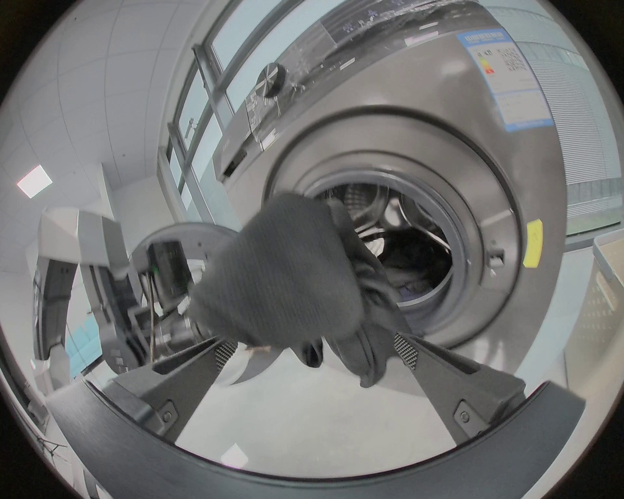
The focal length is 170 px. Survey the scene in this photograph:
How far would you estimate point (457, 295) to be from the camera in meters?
0.180

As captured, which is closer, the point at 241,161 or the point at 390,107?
the point at 390,107

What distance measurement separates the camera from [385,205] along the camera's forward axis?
457mm

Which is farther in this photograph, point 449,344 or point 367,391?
point 367,391

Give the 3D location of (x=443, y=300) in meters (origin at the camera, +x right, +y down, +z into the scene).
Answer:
(0.214, 0.083, 0.225)

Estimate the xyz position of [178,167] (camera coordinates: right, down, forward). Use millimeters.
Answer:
(-2083, -1263, 2066)

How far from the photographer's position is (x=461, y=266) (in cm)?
16.3

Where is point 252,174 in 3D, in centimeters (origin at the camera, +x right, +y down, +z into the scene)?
(-11.7, -14.6, 30.7)

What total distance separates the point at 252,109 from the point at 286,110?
0.087 metres

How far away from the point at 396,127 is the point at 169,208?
11.596 ft

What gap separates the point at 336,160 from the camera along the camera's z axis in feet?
0.682

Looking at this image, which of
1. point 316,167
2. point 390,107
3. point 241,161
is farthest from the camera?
point 241,161

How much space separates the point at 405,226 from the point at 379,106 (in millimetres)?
375

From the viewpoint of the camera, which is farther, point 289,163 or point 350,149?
point 289,163

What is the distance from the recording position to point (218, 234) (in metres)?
0.322

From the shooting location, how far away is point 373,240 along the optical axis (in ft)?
1.777

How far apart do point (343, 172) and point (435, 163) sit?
0.109 m

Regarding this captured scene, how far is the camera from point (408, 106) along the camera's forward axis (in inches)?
4.81

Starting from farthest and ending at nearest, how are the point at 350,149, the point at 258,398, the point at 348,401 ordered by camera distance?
1. the point at 258,398
2. the point at 348,401
3. the point at 350,149

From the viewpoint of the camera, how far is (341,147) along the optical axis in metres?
0.193

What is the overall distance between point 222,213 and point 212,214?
35.4cm

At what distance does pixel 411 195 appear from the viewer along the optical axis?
16.9cm

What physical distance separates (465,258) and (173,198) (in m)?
3.366
